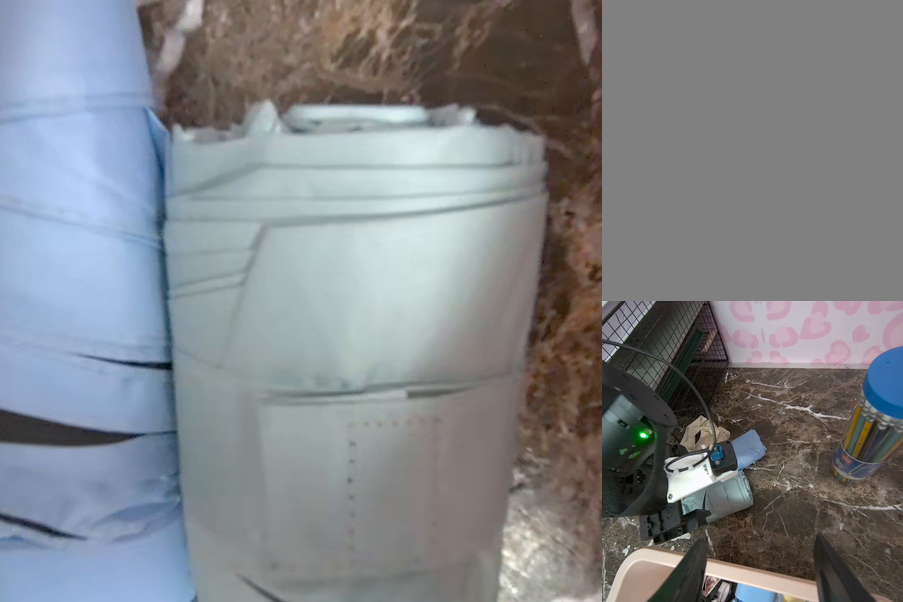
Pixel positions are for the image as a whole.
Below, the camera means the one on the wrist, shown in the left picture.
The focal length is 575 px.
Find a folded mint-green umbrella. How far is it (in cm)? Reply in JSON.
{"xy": [349, 433], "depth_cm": 9.3}
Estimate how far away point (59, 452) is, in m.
0.111
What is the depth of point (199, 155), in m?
0.096
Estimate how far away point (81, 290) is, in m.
0.101
